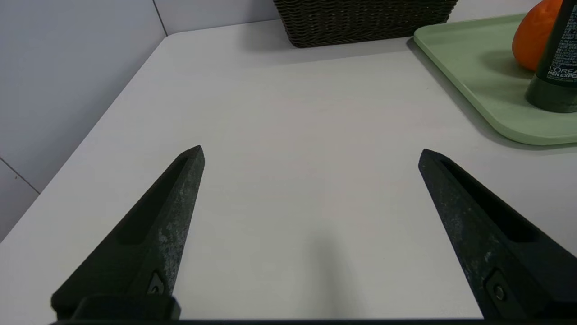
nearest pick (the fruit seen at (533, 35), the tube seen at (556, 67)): The tube
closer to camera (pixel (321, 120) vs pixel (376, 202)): Pixel (376, 202)
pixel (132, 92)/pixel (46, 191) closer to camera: Pixel (46, 191)
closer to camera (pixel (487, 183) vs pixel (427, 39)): Pixel (487, 183)
